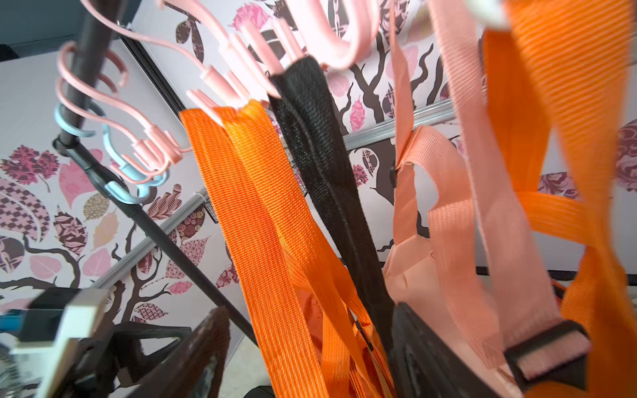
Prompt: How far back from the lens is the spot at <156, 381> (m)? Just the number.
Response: 0.060

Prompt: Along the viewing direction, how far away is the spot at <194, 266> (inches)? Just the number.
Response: 17.6

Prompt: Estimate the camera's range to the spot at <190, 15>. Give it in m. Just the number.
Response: 0.562

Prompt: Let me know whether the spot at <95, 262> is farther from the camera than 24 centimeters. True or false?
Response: true

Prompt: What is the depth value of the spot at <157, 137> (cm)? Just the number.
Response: 21.3

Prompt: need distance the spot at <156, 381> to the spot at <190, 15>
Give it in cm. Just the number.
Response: 73.0

